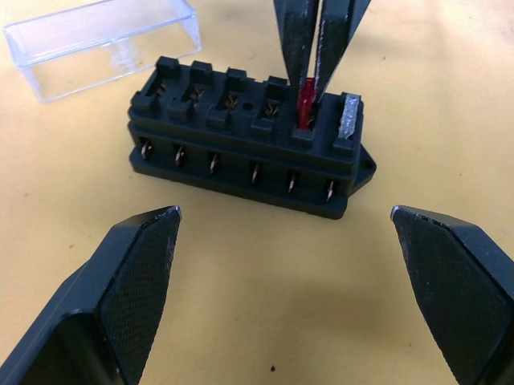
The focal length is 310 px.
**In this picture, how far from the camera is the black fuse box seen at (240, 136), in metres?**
approximately 0.117 metres

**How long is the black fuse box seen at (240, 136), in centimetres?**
approximately 10.1 centimetres

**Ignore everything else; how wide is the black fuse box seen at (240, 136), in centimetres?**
approximately 4.8 centimetres

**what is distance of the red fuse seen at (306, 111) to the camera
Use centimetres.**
approximately 11.8 centimetres

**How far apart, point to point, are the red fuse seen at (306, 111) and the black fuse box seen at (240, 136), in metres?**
approximately 0.026 metres

